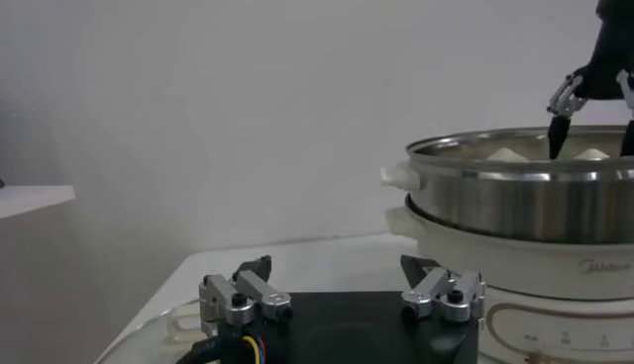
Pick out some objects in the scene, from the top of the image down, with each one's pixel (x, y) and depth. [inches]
- stainless steel steamer pot: [584, 196], 9.9 in
- white shelf: [14, 200], 16.0 in
- white electric cooker: [546, 303], 11.2 in

